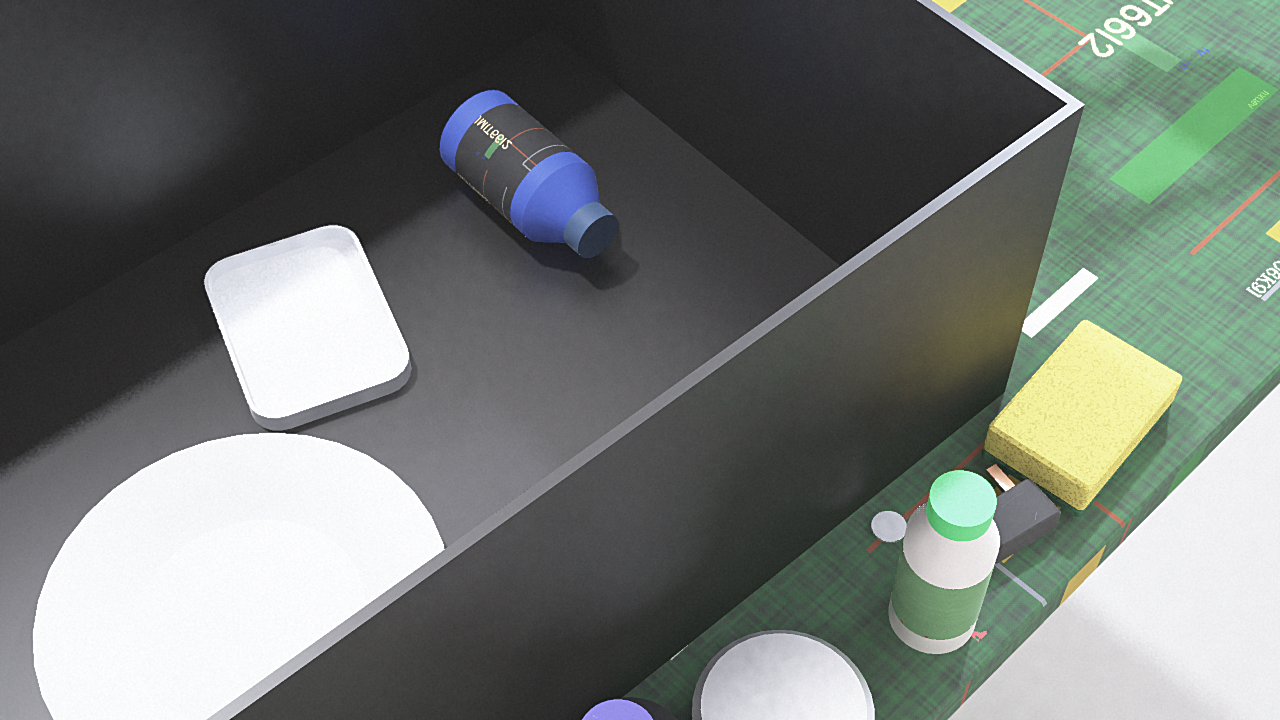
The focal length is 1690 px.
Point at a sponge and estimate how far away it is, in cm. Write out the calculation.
Location: (1081, 417)
Edge pixels: (1033, 376), (1130, 456)
Size in pixels = √((1130 - 1033)² + (456 - 376)²) = 126 px
Actual size ≈ 6.5 cm
Depth = focal length · actual size / size in pixels = 1690 · 6.5 / 126 = 87.2 cm
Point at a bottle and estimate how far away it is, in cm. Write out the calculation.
Location: (527, 174)
Edge pixels: (455, 111), (608, 244)
Size in pixels = √((608 - 455)² + (244 - 111)²) = 203 px
Actual size ≈ 12.2 cm
Depth = focal length · actual size / size in pixels = 1690 · 12.2 / 203 = 101.6 cm
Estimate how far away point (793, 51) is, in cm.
90.3
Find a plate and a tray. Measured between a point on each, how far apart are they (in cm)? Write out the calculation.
Plate: pixel (219, 574), depth ≈ 86.1 cm
Tray: pixel (307, 327), depth ≈ 95.8 cm
Offset across the image ≈ 13.0 cm
Depth offset = 95.8 - 86.1 = 9.7 cm
Total distance = √(offset across the image² + depth offset²) = √(13.0² + 9.7²) = 16.2 cm
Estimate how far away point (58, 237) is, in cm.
93.4
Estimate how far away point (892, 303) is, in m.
0.750
